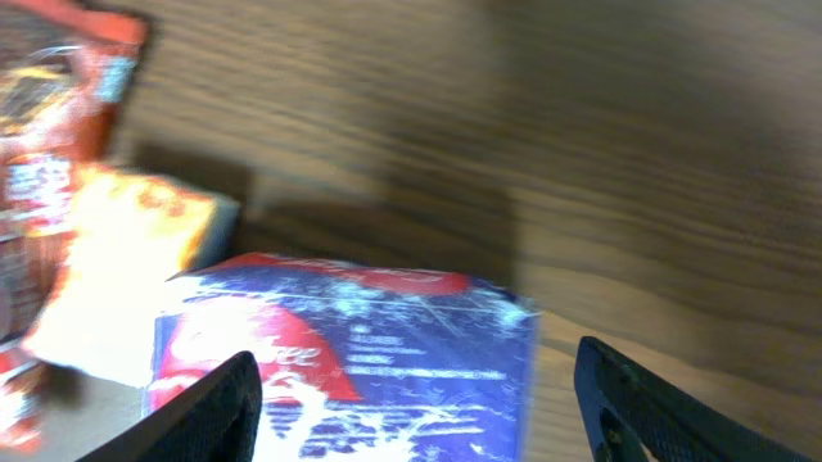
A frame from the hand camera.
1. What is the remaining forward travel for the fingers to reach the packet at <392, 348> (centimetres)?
2.6 cm
